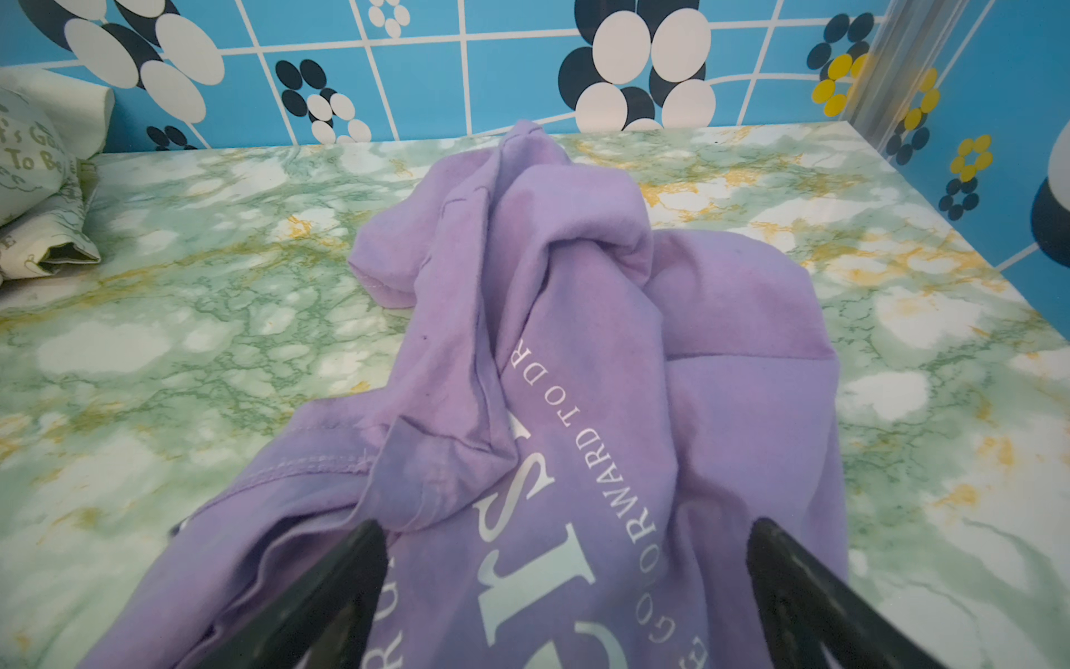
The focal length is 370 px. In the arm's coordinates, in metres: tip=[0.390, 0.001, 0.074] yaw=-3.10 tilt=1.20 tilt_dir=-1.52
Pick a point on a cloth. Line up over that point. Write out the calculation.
Cloth: at (626, 344)
Spot straight below the gripper: (562, 558)
Error right in the picture ≈ 0.026 m
Error up in the picture ≈ 0.066 m
Picture right, in the arm's axes = (cos(yaw), sin(yaw)) = (cos(-3.10), sin(-3.10)) = (-0.999, -0.042)
Picture up, in the arm's axes = (-sin(yaw), cos(yaw)) = (0.042, -0.999)
Move = error right * picture right + error up * picture up = 0.026 * (-0.999, -0.042) + 0.066 * (0.042, -0.999) = (-0.023, -0.067) m
Goal = tip + move = (0.390, 0.001) + (-0.023, -0.067) = (0.367, -0.066) m
Distance to move = sqrt((-0.023)^2 + (-0.067)^2) = 0.071 m
Lined up before the move (within 0.02 m)? 0.071 >= 0.02, so no
